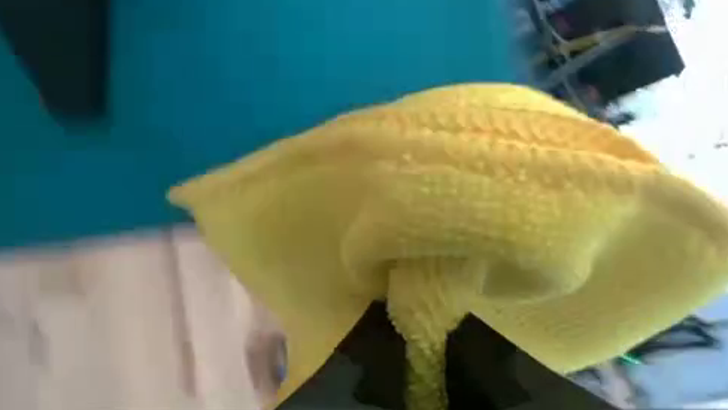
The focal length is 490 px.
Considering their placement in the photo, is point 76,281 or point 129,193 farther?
point 76,281

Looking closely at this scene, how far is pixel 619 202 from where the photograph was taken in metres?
0.087

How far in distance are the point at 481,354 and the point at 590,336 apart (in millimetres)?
44

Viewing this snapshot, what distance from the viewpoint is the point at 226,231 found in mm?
103

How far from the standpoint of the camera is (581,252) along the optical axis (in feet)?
0.285

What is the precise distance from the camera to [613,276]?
0.096 m

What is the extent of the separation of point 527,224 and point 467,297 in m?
0.016

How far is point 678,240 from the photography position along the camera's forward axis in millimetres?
94

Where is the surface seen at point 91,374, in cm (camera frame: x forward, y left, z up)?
(25.1, 14.4, -9.0)

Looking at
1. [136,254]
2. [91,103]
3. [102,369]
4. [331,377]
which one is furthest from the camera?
[136,254]

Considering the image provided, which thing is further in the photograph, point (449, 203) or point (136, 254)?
point (136, 254)

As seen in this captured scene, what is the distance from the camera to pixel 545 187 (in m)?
0.084

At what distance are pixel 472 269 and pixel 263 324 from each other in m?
0.310

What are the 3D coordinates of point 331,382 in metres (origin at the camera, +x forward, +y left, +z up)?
(0.062, 0.004, -0.023)

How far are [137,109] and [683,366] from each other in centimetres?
360.0

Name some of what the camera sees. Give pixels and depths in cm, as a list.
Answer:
- cloth [494,215]: 8.2 cm

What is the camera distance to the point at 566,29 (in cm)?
256.8

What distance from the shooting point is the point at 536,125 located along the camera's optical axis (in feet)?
0.287
